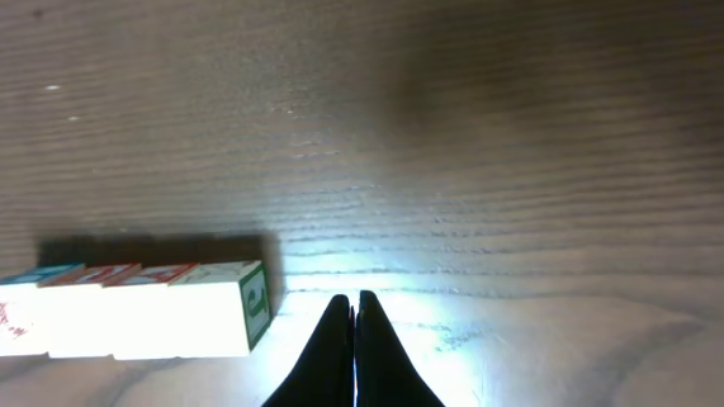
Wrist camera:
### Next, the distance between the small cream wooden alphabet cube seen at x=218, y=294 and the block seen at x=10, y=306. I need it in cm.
9.5 cm

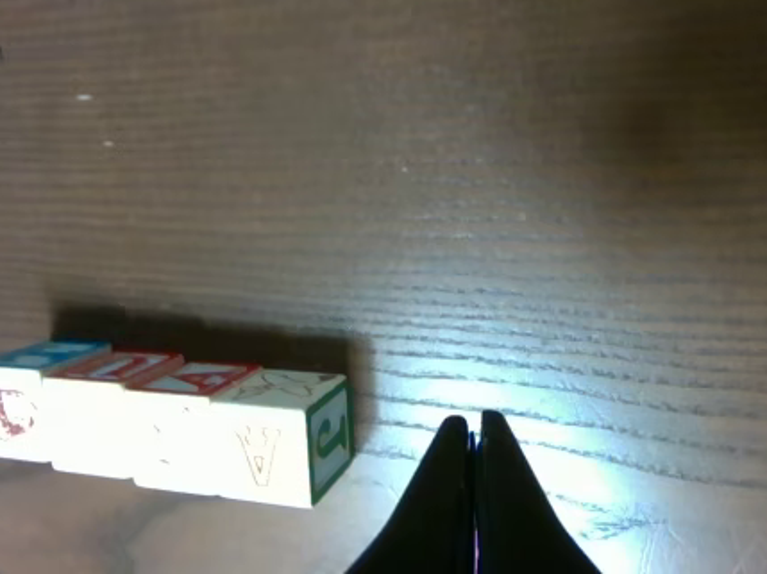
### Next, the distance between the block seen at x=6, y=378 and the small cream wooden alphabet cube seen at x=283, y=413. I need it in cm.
9.7 cm

